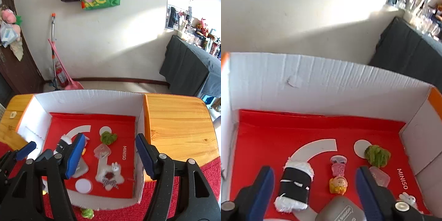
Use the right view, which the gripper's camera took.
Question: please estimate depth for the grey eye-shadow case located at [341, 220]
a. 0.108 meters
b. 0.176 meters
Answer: b. 0.176 meters

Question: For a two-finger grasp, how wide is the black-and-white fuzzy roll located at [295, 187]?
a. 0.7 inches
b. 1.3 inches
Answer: b. 1.3 inches

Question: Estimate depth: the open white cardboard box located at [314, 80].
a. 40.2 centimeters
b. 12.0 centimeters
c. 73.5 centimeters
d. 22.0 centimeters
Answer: d. 22.0 centimeters

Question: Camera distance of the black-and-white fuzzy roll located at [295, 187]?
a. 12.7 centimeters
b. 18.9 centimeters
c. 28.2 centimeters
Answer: b. 18.9 centimeters

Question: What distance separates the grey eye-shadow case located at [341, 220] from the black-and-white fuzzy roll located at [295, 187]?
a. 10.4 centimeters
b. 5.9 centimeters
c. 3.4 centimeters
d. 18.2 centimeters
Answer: b. 5.9 centimeters

